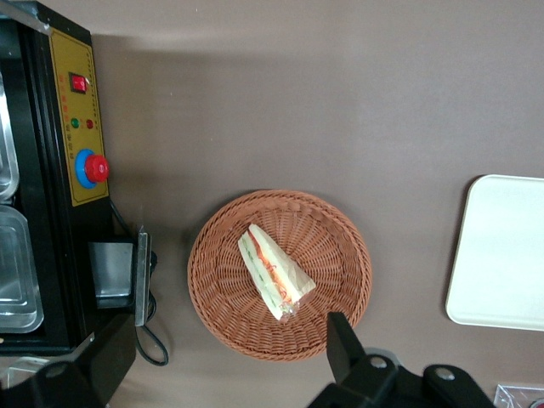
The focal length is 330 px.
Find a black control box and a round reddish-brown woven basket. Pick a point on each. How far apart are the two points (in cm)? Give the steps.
Black control box: at (73, 127), depth ≈ 45.2 cm
Round reddish-brown woven basket: at (340, 239), depth ≈ 53.7 cm
Gap in the image plane ≈ 41.7 cm
Depth gap = 53.7 - 45.2 = 8.5 cm
Straight-line distance = sqrt(gap in the image plane^2 + depth gap^2) = sqrt(41.7^2 + 8.5^2) = 42.6 cm
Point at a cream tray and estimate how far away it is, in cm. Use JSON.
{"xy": [501, 255], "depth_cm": 56.0}
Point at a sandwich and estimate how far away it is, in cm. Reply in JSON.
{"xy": [274, 272], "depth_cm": 48.2}
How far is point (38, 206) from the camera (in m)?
0.425
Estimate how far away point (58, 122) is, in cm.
42.1
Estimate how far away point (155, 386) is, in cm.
63.9
